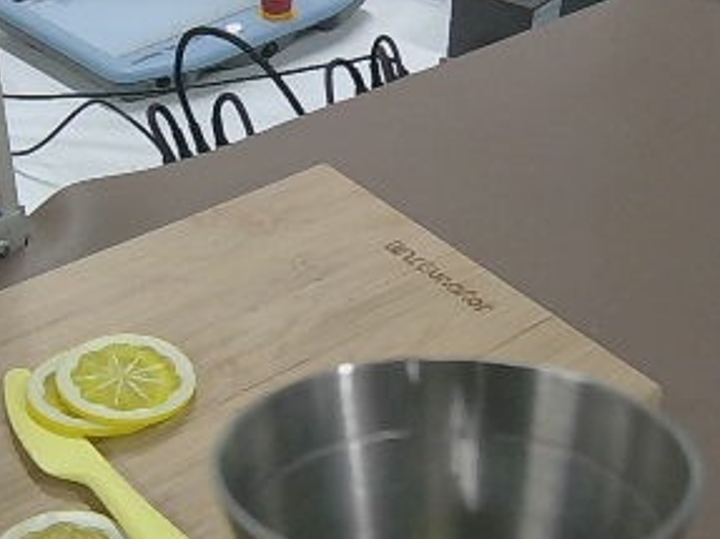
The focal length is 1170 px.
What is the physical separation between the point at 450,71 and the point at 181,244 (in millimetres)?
282

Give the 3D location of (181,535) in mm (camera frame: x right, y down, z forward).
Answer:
(-64, 95, 422)

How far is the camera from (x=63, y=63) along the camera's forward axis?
3.212ft

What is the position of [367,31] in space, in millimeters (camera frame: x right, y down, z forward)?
(7, -221, 1071)

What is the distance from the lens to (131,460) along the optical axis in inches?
18.17

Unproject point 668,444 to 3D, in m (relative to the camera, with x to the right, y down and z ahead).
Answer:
(0.046, 0.026, 0.176)

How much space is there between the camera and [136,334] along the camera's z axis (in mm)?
513

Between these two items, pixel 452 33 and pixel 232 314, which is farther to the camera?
pixel 452 33

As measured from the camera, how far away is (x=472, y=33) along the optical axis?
1.012 metres

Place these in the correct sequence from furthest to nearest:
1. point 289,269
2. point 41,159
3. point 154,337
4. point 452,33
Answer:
point 452,33 > point 41,159 > point 289,269 > point 154,337

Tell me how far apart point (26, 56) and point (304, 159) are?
0.416 m

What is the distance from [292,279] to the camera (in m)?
0.561

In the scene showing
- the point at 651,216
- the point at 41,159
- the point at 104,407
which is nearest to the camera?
the point at 104,407

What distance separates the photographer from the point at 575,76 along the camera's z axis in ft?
2.585

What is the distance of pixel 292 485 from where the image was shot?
0.186m

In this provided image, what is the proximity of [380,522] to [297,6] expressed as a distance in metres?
0.895

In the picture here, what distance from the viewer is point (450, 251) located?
1.920 feet

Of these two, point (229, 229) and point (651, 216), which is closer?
point (229, 229)

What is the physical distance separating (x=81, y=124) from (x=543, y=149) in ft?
1.248

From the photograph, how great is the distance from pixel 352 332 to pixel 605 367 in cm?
11.4

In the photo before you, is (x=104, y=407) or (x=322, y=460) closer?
(x=322, y=460)

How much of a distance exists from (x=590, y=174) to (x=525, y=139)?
52 mm

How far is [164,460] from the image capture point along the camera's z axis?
463mm
